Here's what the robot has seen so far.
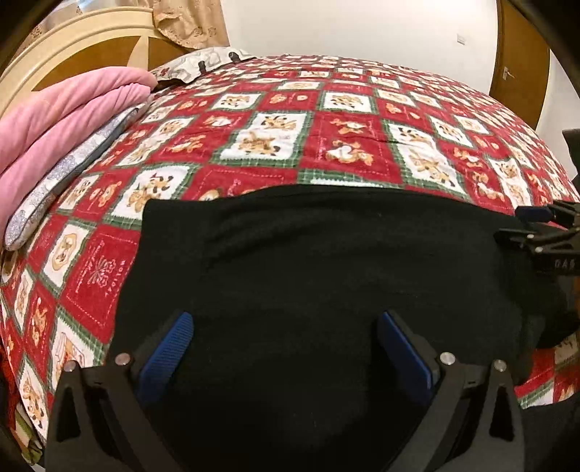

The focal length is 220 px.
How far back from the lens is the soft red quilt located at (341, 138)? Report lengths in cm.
22.2 cm.
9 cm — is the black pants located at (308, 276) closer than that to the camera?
No.
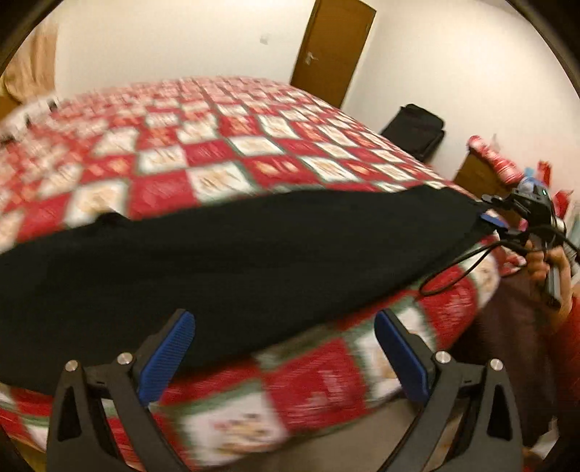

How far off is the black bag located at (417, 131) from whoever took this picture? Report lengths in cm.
168.7 cm.
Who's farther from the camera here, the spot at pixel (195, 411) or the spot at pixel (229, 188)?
The spot at pixel (229, 188).
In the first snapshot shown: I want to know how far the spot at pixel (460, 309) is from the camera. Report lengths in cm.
10.1 cm.
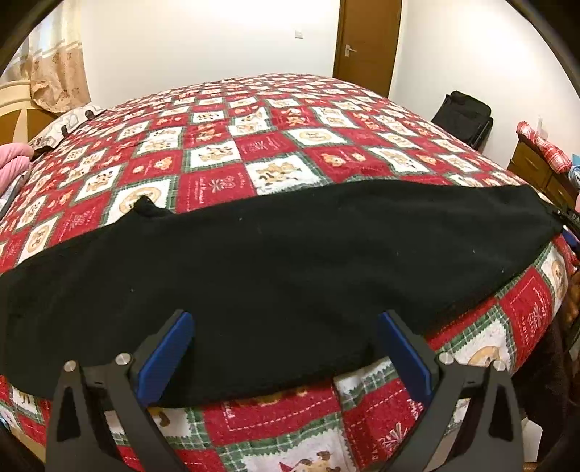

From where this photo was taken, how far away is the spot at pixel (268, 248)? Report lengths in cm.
15.9 cm.
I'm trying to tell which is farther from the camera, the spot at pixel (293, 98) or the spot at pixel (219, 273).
The spot at pixel (293, 98).
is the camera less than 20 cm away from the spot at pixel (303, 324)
Yes.
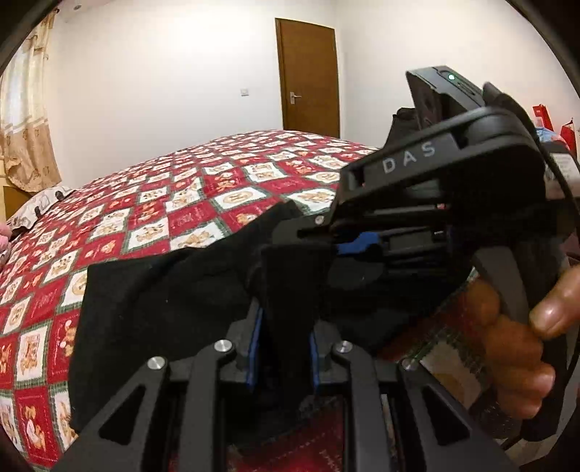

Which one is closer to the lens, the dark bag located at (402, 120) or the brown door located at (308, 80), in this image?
The dark bag.
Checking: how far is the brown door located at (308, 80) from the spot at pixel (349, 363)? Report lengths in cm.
298.8 cm.
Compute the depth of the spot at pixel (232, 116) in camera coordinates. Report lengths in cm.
203.7 cm.
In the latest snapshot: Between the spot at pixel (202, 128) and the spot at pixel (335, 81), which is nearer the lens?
The spot at pixel (202, 128).
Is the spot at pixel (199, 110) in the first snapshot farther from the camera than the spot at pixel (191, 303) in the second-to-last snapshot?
Yes.
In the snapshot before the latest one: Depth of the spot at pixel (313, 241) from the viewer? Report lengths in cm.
16.5 cm.
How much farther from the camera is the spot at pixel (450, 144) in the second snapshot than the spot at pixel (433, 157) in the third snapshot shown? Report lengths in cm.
122.0 cm.
